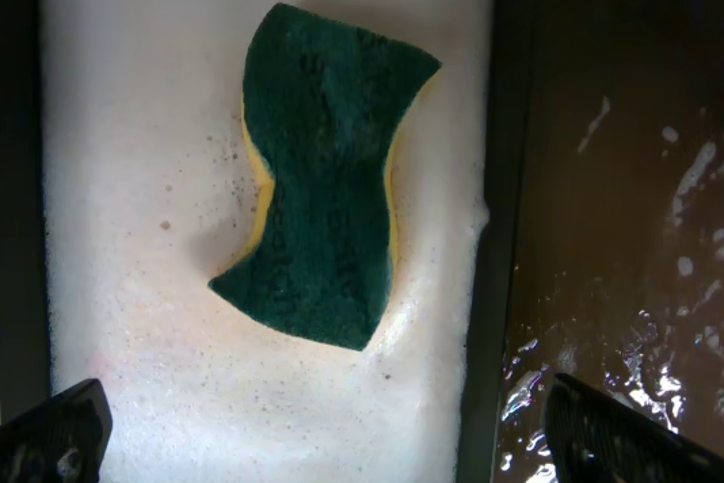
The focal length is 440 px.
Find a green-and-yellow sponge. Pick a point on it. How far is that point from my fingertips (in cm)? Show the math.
Where the fingertips would meet: at (324, 401), depth: about 9.5 cm
Green-and-yellow sponge: at (322, 177), depth: about 16.4 cm
Forward = object depth - fingertip depth = 16.4 - 9.5 = 6.9 cm
Right of the fingertips: about -0.2 cm
Down from the fingertips: about -5.9 cm
Total distance = sqrt(forward^2 + right^2 + down^2) = sqrt(6.9^2 + (-0.2)^2 + (-5.9)^2) = 9.1 cm
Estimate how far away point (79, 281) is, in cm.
18.1
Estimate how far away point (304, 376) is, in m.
0.192
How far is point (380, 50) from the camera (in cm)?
15.8
